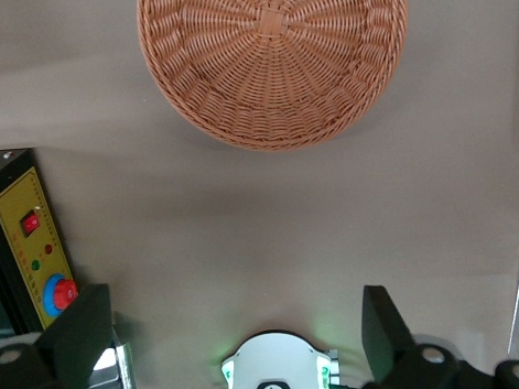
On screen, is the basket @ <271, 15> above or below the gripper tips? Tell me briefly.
The basket @ <271, 15> appears above the gripper tips in the frame.

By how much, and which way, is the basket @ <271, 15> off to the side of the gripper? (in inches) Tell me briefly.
The lateral move that lines the hand up with the basket @ <271, 15> is 0.5in right.

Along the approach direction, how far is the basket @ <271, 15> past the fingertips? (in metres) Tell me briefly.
Measured along the approach axis, the fingertips are short of the basket @ <271, 15> by 0.371m.

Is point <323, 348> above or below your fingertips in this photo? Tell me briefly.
Point <323, 348> appears below the fingertips in the photo.

